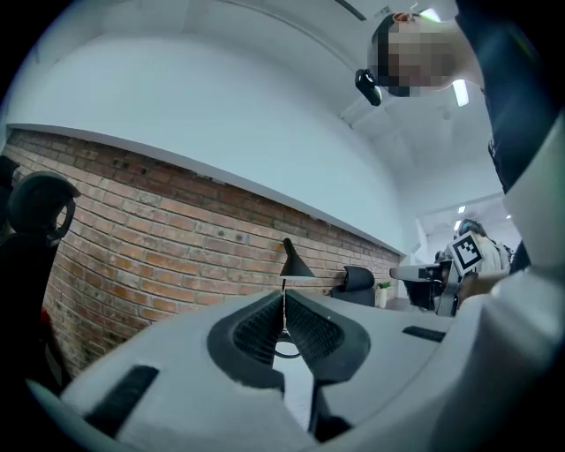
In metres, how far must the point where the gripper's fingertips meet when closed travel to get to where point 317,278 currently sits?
0.80

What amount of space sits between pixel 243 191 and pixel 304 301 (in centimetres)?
67.1

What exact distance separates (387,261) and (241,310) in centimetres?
209.3

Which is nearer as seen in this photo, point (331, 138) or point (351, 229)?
point (351, 229)

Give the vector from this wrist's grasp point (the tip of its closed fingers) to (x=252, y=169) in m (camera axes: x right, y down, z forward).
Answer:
(-0.142, -0.308, 0.455)

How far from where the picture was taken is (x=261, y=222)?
2.286 feet

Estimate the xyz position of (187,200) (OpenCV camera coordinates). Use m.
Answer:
(-0.429, -0.112, 0.528)

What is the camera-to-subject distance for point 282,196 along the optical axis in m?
0.65

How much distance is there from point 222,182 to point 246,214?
0.690 feet

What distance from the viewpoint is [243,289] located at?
57.9 centimetres

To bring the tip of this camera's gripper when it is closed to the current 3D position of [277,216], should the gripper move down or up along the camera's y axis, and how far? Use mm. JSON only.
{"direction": "up", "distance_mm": 103}

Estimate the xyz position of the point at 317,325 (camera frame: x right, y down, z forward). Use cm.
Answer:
(2.1, 6.1, 6.8)

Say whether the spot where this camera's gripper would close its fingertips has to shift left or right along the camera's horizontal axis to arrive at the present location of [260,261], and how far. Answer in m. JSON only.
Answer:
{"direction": "left", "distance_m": 0.114}

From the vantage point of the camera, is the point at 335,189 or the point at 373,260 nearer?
the point at 335,189

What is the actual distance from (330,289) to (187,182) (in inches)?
42.27

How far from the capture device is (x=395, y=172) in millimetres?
2124

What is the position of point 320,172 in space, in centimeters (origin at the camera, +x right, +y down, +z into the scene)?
(25.2, -34.3, 81.0)

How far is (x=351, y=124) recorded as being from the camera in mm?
1363

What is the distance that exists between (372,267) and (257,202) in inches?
52.54

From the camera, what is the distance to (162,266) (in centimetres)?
42.7

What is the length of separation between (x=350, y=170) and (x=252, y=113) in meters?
0.88

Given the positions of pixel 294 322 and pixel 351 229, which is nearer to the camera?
pixel 294 322

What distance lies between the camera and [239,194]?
0.66 meters

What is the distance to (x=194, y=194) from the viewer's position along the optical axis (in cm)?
54.7

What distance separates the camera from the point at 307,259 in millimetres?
803

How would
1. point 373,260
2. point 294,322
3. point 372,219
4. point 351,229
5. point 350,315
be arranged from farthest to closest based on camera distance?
1. point 373,260
2. point 372,219
3. point 351,229
4. point 294,322
5. point 350,315

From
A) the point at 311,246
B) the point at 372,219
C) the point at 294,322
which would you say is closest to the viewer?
the point at 294,322
